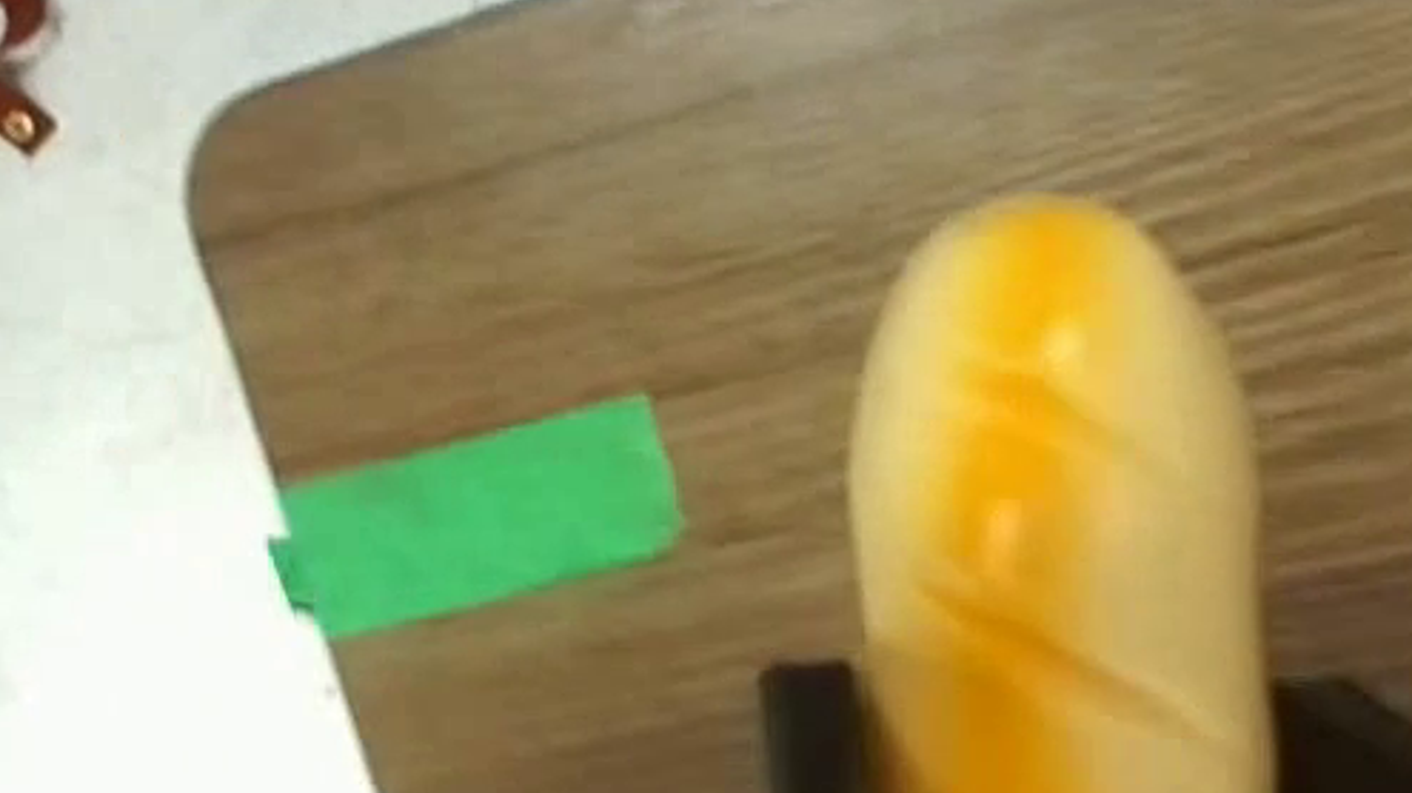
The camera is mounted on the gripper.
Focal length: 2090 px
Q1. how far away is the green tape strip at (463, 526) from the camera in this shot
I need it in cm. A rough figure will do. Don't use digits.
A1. thirty-one centimetres

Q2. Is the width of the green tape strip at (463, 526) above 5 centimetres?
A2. no

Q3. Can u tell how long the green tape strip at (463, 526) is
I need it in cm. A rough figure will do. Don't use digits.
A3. six centimetres

